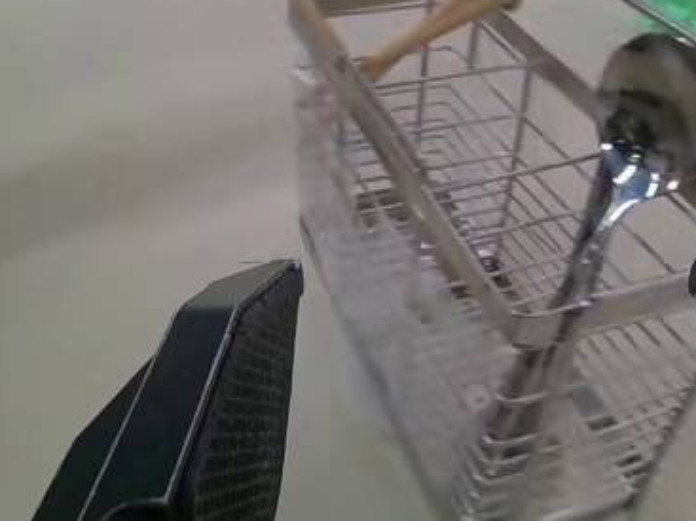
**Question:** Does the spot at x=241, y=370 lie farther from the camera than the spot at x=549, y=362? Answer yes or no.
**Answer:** No.

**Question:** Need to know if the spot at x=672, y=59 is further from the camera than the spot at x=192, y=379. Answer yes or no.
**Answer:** Yes.

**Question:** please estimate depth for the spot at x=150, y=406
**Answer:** 2.7 in.

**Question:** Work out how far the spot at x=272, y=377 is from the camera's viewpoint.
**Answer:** 3.4 in.

